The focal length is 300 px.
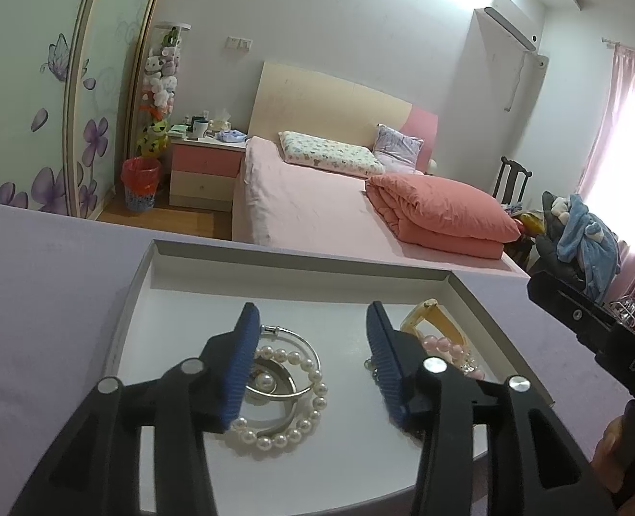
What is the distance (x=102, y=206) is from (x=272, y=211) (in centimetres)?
122.4

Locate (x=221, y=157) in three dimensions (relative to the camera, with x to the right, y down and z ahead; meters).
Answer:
(-0.583, -0.605, 1.648)

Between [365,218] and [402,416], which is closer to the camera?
[402,416]

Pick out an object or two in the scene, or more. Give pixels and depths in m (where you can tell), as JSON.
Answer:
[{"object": "silver bangle", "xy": [289, 333]}, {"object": "white tray", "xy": [301, 262], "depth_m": 0.274}, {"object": "pink bed", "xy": [315, 209], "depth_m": 1.225}, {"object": "pearl bracelet", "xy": [321, 389]}]

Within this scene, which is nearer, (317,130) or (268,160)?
(268,160)

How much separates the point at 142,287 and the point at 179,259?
45mm

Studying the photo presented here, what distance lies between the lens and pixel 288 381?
183 mm

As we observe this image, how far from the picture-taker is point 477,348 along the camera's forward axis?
0.886ft

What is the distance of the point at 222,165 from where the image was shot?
66.03 inches

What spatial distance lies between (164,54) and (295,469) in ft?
6.52

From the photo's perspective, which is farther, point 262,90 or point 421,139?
point 421,139

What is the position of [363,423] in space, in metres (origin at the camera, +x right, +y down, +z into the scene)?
(0.031, 0.113, 0.178)

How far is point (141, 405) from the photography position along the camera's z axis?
6.1 cm

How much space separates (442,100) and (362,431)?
2631 millimetres

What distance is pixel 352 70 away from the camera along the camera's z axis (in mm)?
1832

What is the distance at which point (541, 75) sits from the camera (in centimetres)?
198.7

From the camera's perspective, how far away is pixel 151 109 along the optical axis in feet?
4.85

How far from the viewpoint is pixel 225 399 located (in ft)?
0.23
